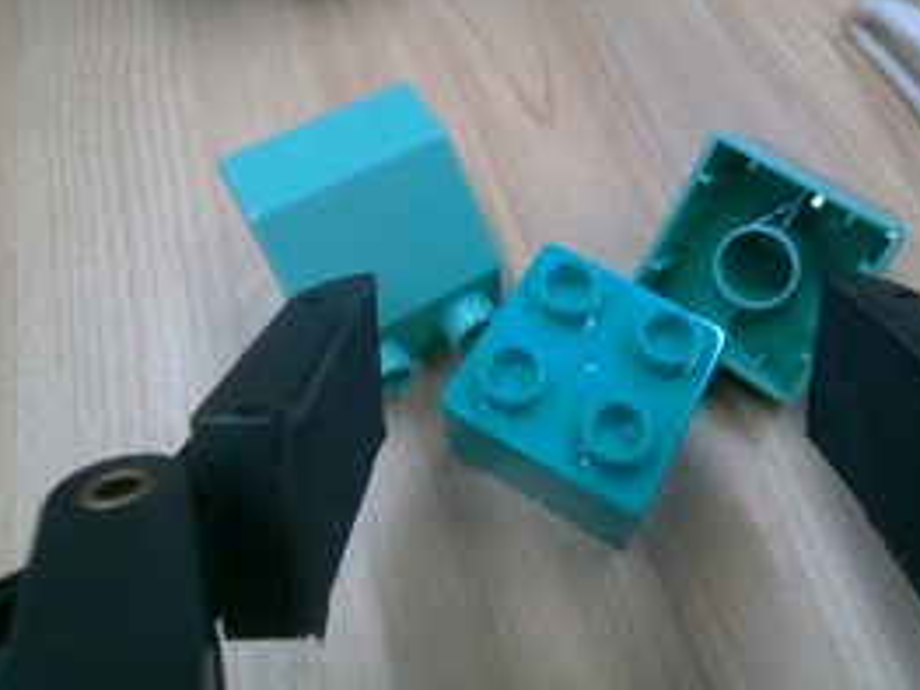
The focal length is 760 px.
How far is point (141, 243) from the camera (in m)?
0.140
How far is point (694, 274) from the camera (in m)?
0.123
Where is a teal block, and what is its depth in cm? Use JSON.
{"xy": [575, 390], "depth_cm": 10.6}
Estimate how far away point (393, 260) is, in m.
0.114
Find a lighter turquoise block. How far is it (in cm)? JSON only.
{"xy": [351, 194], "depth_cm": 11.0}
